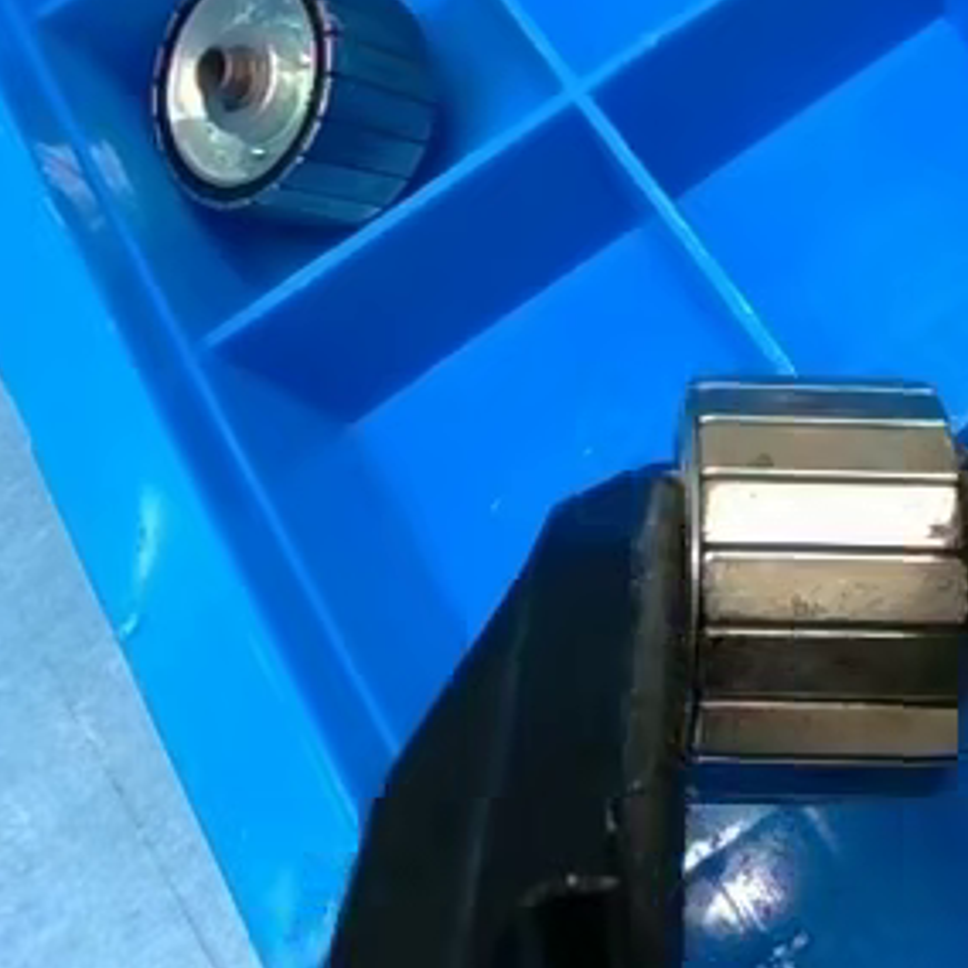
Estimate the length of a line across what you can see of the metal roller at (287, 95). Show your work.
Physical size ≈ 3.5 cm
Endpoints: (162, 47), (422, 148)
Size in pixels = √((422 − 162)² + (148 − 47)²) = 279 px
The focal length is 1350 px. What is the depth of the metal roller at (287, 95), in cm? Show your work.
Depth = focal length × physical size / size in pixels = 1350 × 3.5 / 279 = 16.9 cm
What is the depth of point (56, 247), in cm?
12.6
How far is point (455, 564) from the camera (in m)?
0.162
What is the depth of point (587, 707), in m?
0.069
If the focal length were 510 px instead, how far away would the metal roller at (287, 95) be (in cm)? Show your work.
Depth = focal length × physical size / size in pixels = 510 × 3.5 / 279 = 6.4 cm
